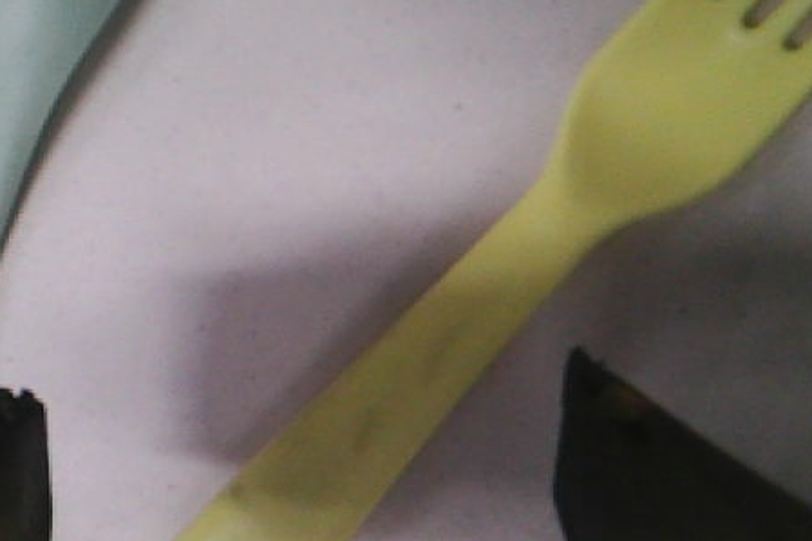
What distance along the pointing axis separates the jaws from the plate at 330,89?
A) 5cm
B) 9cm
A
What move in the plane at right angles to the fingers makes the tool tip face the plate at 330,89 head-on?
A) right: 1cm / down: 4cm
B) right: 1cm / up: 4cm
B
